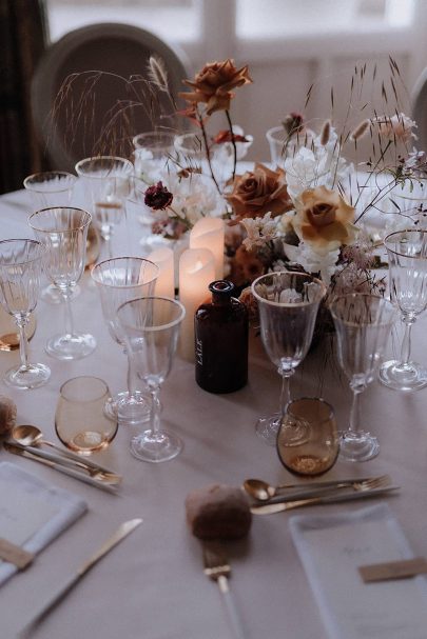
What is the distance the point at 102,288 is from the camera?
1.10m

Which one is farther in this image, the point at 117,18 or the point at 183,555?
the point at 117,18

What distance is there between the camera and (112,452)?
1049 mm

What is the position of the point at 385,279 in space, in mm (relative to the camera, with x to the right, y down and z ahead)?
(322, -75, 1424)

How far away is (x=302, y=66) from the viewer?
301cm

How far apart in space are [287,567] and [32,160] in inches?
93.9

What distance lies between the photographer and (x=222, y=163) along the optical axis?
5.40ft

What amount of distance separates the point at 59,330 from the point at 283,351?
0.50 m

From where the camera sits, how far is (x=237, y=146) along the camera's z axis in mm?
1604

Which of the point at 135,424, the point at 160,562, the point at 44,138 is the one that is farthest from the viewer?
the point at 44,138

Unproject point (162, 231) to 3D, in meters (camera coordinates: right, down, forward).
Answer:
(-0.10, -0.17, 1.47)

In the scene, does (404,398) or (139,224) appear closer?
(404,398)

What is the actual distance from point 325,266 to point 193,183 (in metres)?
0.36

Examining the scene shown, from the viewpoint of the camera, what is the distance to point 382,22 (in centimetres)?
296

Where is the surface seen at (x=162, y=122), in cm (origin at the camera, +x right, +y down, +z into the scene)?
(-15, -58, 223)

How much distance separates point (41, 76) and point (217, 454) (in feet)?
4.75

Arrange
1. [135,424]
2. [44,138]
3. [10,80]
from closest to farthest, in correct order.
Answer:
[135,424], [44,138], [10,80]

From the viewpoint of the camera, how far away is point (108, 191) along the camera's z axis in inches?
57.6

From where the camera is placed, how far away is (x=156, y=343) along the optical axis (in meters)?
0.95

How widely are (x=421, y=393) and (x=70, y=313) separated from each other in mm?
599

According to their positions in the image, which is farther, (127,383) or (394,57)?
(394,57)

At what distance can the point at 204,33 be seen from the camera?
292 centimetres

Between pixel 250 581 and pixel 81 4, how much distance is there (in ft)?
8.56
